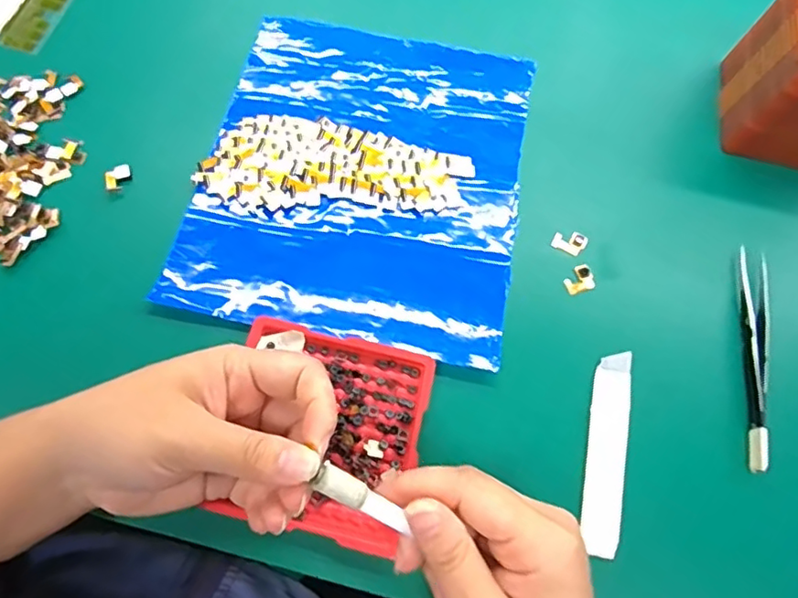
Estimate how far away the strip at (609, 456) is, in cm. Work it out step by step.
Edge pixels: (614, 355), (597, 559)
True size across the view ≈ 10.6 cm
Size in pixels = sqrt((614 - 597)^2 + (559 - 355)^2) = 205 px
Focal length ≈ 580 px
Distance from the camera = focal length * true size / size in pixels = 580 * 10.6 / 205 = 30.0 cm
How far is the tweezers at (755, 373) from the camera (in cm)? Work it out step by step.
Edge pixels: (744, 247), (757, 473)
True size across the view ≈ 12.4 cm
Size in pixels = sqrt((757 - 744)^2 + (473 - 247)^2) = 226 px
Distance from the camera = focal length * true size / size in pixels = 580 * 12.4 / 226 = 31.8 cm
